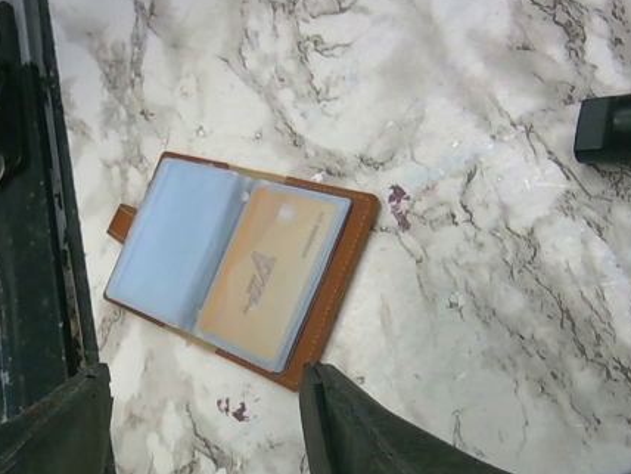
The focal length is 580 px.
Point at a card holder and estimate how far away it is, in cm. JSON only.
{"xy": [335, 291], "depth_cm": 28.3}
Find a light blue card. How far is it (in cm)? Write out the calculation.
Location: (176, 247)
Opposite edges: (146, 313), (209, 165)
Span in pixels = √((209 − 146)² + (313 − 165)²) = 161 px
True span ≈ 9.5 cm
Depth = focal length × true span / span in pixels = 580 × 9.5 / 161 = 34.2 cm
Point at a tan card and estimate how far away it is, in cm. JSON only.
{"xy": [272, 272], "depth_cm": 30.2}
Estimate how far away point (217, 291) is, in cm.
31.9
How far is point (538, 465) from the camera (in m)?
0.224
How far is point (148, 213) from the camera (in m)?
0.357
